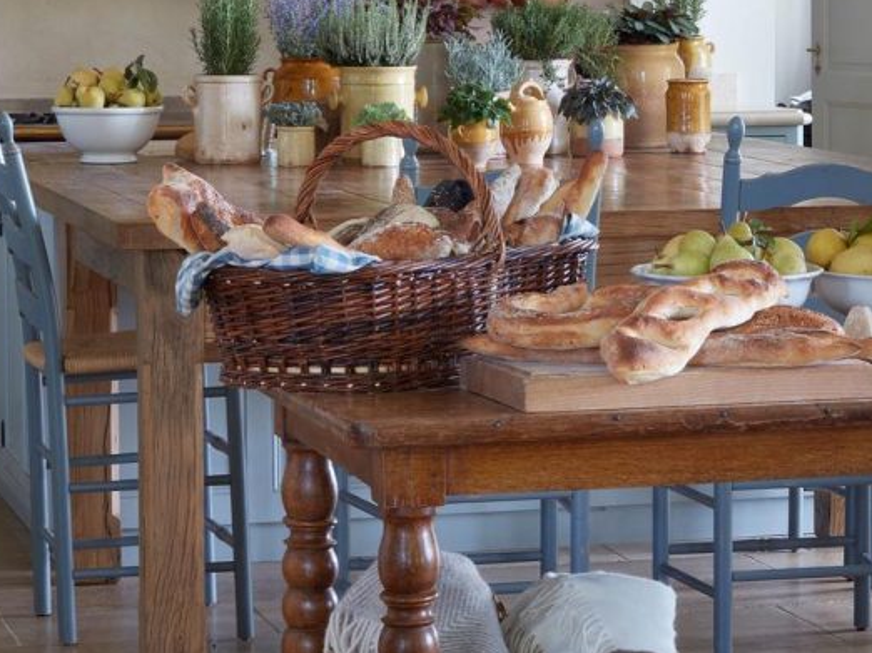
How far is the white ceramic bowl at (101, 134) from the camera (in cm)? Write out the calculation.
Edges: (55, 119), (159, 119)
Actual span ≈ 23.8 cm
Apparent span = 159 - 55 = 104 px
Focal length ≈ 2500 px
Distance = focal length · actual span / apparent span = 2500 · 23.8 / 104 = 572.1 cm
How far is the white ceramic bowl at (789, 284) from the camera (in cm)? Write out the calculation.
Edges: (631, 277), (814, 283)
Actual span ≈ 22.5 cm
Apparent span = √((814 - 631)² + (283 - 277)²) = 183 px
Distance = focal length · actual span / apparent span = 2500 · 22.5 / 183 = 307.4 cm
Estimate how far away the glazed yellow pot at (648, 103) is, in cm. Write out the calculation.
Edges: (648, 43), (650, 150)
Actual span ≈ 26.4 cm
Apparent span = √((650 - 648)² + (150 - 43)²) = 107 px
Distance = focal length · actual span / apparent span = 2500 · 26.4 / 107 = 616.8 cm
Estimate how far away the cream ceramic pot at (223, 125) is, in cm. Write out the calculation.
Edges: (227, 75), (227, 165)
Actual span ≈ 20.3 cm
Apparent span = 165 - 75 = 90 px
Distance = focal length · actual span / apparent span = 2500 · 20.3 / 90 = 563.9 cm
